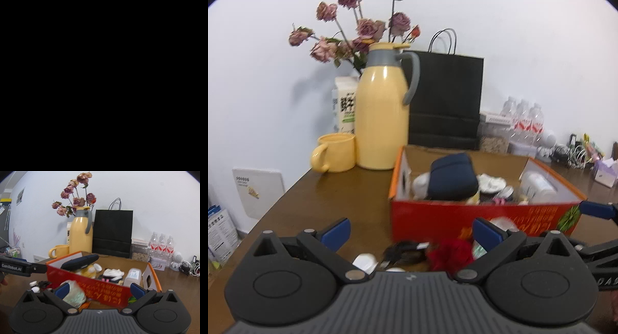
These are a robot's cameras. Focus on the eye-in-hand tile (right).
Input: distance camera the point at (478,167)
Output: 0.439 metres.
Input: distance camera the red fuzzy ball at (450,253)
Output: 0.193 metres.
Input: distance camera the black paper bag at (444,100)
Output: 0.551 metres.
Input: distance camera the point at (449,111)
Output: 0.561 metres.
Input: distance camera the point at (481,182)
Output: 0.379 metres.
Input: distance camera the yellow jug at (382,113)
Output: 0.420 metres.
